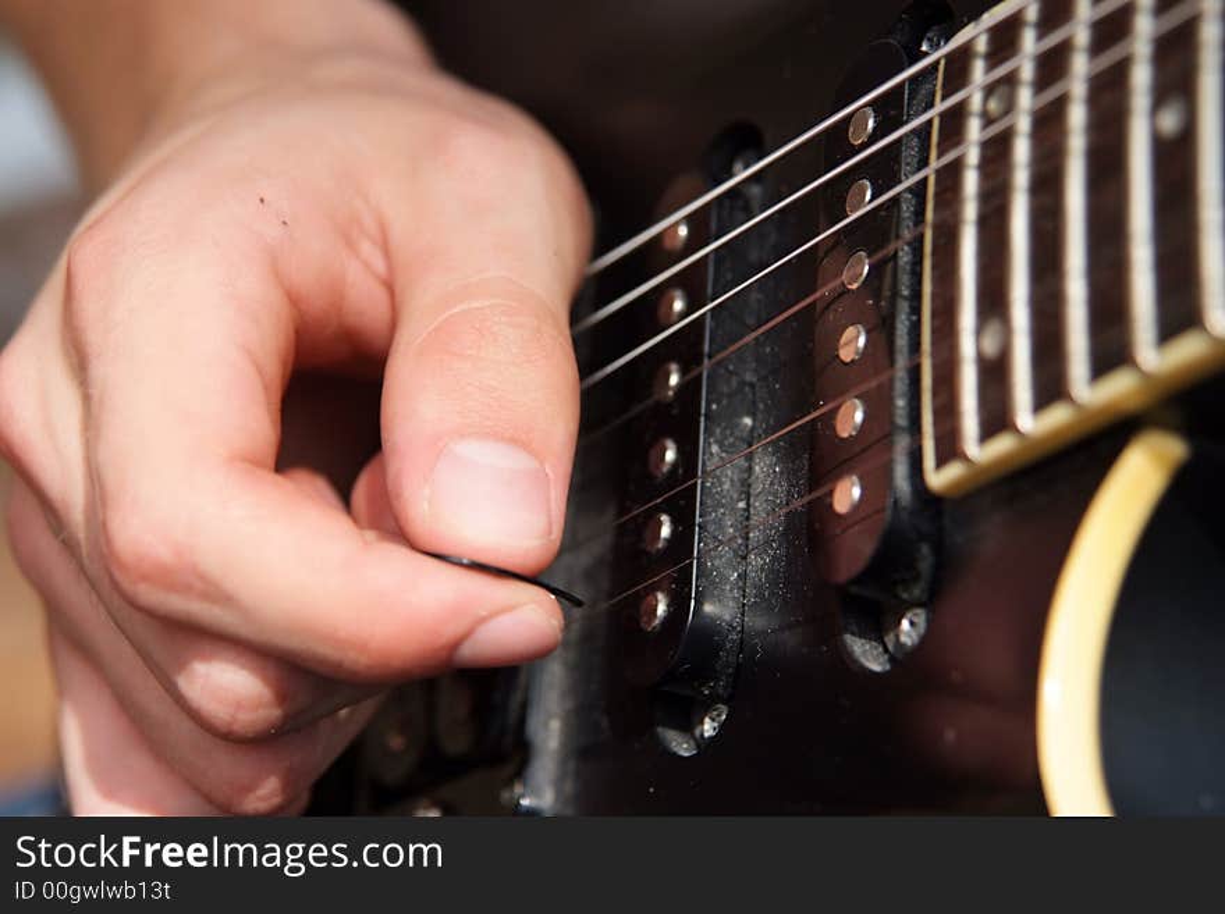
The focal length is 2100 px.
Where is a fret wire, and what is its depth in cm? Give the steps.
Pixel: (969, 262)
Edges: (969, 458), (977, 36)
Size in the image = √((977 - 969)² + (458 - 36)²) = 422 px
Real size ≈ 5.4 cm
Distance = focal length · real size / size in the image = 2100 · 5.4 / 422 = 26.9 cm
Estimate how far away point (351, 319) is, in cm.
33.8
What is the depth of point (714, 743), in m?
0.31
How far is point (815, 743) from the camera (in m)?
0.29
